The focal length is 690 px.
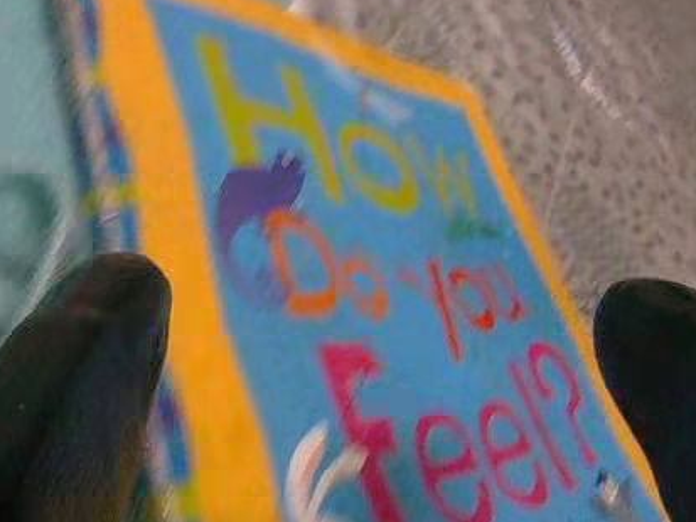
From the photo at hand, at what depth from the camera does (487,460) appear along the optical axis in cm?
16.0

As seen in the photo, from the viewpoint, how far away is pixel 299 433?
0.127 metres

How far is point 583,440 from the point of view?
0.618 ft

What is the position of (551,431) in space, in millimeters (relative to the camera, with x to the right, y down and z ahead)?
(54, 45, 181)

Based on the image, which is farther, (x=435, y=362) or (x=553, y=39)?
(x=553, y=39)

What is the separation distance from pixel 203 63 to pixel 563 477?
13.5 centimetres

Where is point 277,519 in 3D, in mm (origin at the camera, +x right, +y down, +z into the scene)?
(-12, 43, 115)

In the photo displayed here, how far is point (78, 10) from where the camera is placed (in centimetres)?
13.7

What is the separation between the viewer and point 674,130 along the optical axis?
1.336ft

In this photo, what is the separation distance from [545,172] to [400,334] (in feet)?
0.450

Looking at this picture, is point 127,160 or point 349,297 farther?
point 349,297

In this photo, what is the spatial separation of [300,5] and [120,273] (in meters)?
0.143

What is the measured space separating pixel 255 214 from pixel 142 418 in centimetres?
6.1

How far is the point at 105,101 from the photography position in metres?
0.130

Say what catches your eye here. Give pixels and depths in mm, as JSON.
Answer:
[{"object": "book", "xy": [369, 357], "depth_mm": 148}]

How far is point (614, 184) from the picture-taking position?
307mm

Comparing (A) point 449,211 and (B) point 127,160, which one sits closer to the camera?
(B) point 127,160

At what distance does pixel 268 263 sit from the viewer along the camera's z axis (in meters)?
0.140
